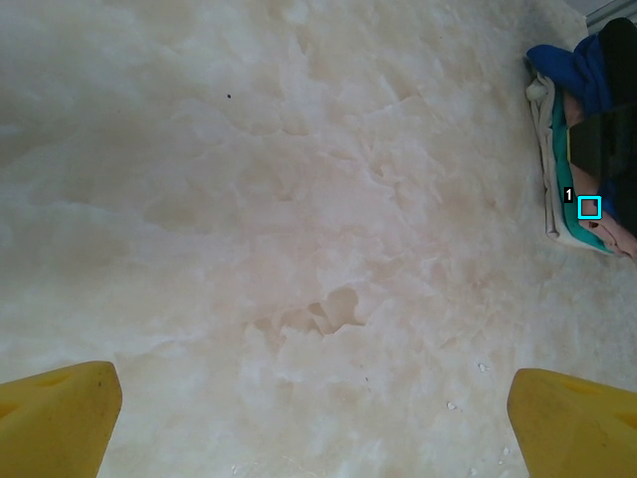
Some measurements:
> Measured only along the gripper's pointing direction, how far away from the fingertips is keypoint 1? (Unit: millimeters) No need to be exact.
299 millimeters
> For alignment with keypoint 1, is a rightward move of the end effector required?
yes
